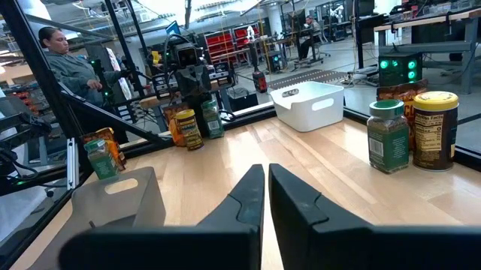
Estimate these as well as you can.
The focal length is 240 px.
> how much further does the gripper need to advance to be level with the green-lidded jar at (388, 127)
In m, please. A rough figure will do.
Roughly 0.24 meters
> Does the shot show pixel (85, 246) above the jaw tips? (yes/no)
No
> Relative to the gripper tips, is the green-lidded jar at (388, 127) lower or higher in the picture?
Higher
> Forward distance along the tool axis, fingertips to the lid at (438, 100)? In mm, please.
Roughly 224 millimeters
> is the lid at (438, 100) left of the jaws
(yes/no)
No
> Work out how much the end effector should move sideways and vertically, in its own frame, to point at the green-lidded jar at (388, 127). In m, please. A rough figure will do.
0.20 meters right / 0.06 meters down
